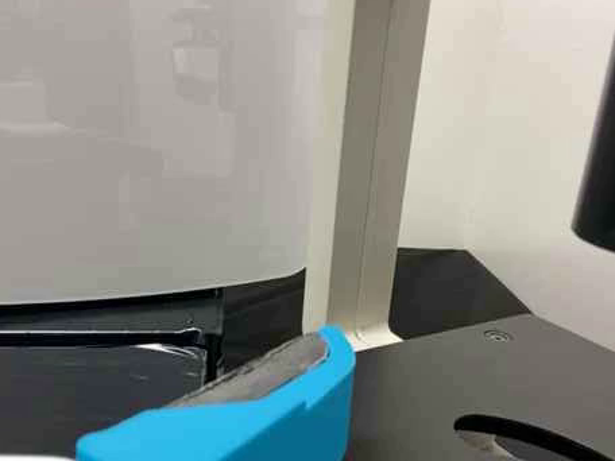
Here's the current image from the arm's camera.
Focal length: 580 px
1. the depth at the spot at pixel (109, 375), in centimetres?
26.3 cm
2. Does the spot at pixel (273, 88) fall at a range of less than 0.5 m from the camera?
Yep
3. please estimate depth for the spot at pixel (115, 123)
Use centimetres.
30.0 cm
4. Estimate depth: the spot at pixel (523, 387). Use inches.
9.4 in
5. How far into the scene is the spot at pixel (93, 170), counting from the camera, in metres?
0.305 m
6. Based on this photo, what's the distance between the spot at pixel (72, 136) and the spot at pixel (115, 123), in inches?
0.9 in
